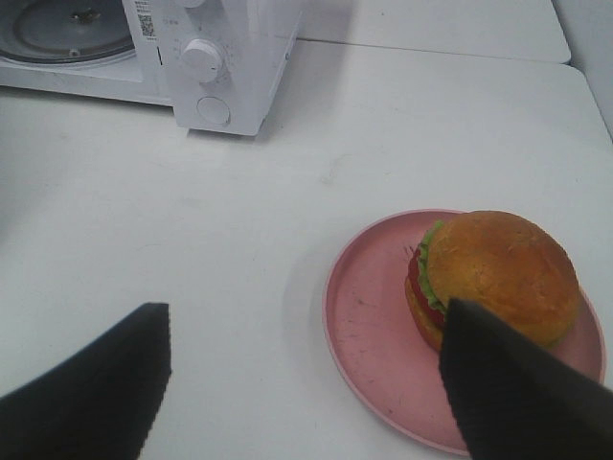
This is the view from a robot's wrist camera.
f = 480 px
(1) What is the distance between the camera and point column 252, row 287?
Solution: Approximately 17 in
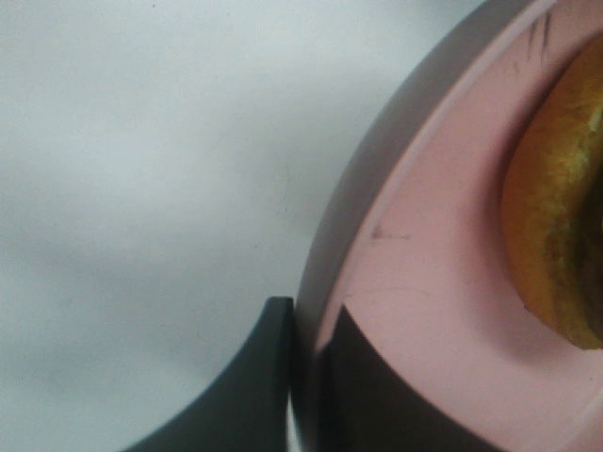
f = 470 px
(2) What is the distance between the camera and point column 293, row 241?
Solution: Approximately 11 in
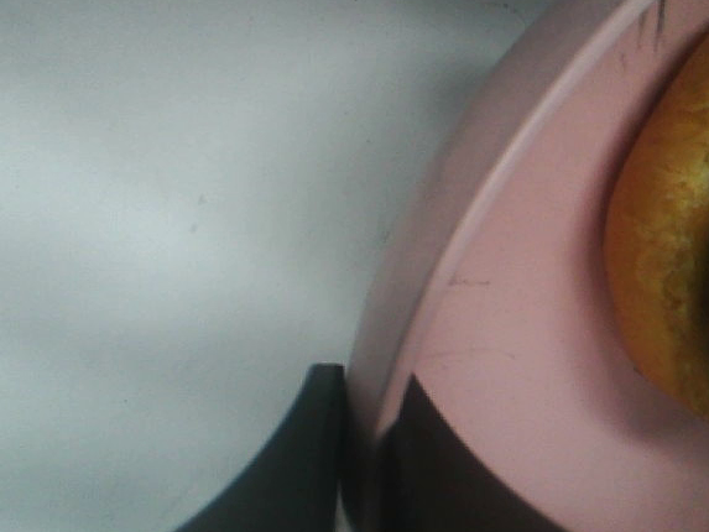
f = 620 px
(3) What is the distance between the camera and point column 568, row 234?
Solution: Approximately 5 in
